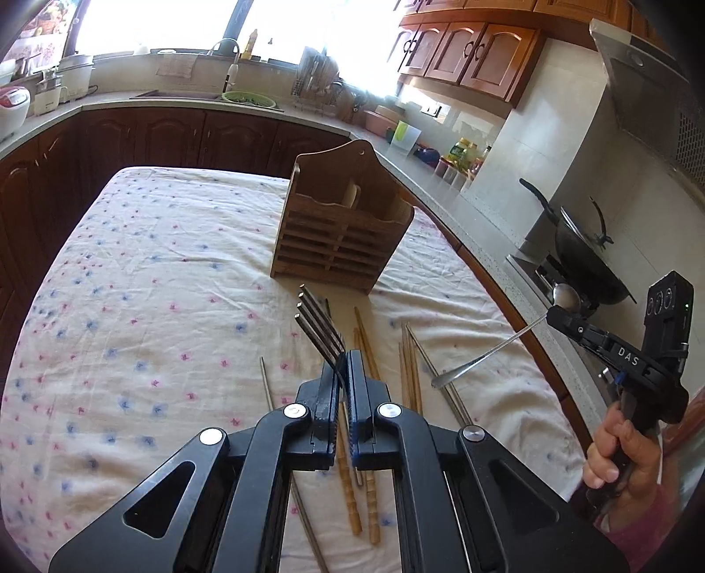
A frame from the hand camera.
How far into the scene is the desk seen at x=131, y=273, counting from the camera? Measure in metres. 0.256 metres
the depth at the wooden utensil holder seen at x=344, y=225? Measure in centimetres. 30.9 centimetres
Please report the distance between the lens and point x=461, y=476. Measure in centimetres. 5.2 centimetres
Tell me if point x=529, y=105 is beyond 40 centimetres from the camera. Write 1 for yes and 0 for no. 1
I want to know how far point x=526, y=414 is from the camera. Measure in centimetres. 31.2 centimetres
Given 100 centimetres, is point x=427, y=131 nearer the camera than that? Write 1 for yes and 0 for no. 0
